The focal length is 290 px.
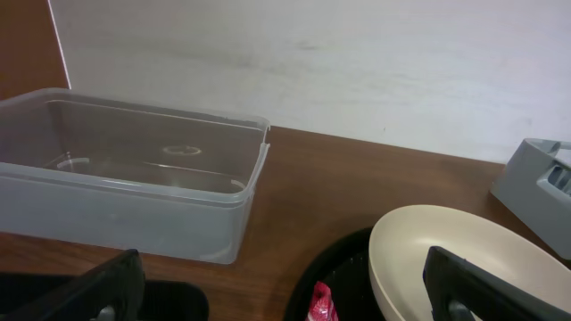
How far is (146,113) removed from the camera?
1.303 feet

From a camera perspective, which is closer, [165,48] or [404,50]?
[404,50]

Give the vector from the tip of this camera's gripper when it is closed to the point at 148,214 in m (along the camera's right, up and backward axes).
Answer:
(-0.121, -0.013, -0.159)

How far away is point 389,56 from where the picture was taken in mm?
535

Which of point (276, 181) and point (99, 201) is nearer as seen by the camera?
point (99, 201)

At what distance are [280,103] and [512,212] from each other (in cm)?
44.9

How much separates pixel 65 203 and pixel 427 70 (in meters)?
0.579

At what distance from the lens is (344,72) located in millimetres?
559

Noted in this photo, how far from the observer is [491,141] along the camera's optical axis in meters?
0.586

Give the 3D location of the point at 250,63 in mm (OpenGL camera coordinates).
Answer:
(-72, 193, -574)

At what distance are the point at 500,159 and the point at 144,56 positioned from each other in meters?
0.774

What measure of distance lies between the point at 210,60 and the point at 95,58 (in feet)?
0.830

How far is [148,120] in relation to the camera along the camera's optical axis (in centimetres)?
40.0

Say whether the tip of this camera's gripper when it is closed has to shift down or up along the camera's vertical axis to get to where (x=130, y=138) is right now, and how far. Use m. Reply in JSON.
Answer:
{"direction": "up", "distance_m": 0.066}

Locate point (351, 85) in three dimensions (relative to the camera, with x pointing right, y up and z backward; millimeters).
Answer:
(128, 149, -569)

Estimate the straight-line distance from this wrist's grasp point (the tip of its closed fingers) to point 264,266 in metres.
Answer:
0.226

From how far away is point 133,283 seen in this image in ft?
0.292

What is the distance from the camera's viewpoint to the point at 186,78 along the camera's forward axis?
1.988 feet

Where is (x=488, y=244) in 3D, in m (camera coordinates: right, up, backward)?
(0.226, -0.094, -0.321)

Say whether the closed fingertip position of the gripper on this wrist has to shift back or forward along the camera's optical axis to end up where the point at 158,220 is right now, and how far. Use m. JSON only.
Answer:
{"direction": "forward", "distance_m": 0.163}

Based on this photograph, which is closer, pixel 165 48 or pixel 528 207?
pixel 528 207

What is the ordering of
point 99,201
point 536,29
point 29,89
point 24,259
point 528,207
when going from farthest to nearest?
point 29,89 → point 536,29 → point 528,207 → point 24,259 → point 99,201

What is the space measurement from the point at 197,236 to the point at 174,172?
0.613ft

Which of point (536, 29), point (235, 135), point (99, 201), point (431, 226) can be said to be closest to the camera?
point (99, 201)

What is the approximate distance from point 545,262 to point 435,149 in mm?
348

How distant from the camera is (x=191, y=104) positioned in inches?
24.92

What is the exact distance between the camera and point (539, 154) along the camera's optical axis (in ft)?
1.397
